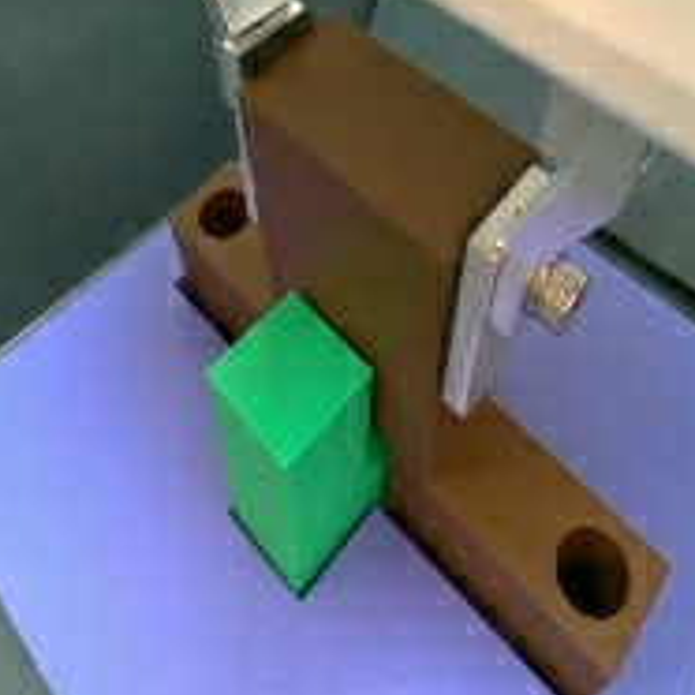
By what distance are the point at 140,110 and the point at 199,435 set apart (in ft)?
0.550

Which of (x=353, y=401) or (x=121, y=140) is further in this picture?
(x=121, y=140)

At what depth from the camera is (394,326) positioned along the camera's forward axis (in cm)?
13.2

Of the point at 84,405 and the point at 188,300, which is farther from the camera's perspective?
the point at 188,300

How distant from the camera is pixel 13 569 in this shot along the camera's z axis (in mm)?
174

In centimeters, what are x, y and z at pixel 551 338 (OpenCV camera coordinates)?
(7.8, -0.2, 22.6)

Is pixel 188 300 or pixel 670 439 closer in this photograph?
pixel 670 439

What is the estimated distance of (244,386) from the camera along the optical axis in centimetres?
14.5

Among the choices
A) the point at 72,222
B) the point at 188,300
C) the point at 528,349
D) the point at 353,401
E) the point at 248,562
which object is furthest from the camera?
the point at 72,222

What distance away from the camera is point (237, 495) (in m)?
0.173

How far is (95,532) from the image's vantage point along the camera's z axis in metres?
0.181

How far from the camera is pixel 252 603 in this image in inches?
6.77

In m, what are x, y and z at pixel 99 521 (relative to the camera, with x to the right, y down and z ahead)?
(-0.080, 0.042, 0.183)

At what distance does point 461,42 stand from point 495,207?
27.9cm

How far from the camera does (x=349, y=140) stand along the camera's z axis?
0.404 ft

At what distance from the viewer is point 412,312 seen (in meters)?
0.124

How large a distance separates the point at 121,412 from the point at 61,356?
0.033m

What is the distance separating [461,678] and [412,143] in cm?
11.2

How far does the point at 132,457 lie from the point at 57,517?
0.027 metres

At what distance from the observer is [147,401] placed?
0.677 feet

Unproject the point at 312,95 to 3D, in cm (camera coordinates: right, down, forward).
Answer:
(-0.8, -4.1, 13.0)

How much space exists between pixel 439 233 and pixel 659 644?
0.413 feet

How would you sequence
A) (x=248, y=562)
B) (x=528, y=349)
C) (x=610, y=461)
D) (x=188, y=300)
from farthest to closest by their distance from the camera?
(x=188, y=300) → (x=528, y=349) → (x=610, y=461) → (x=248, y=562)
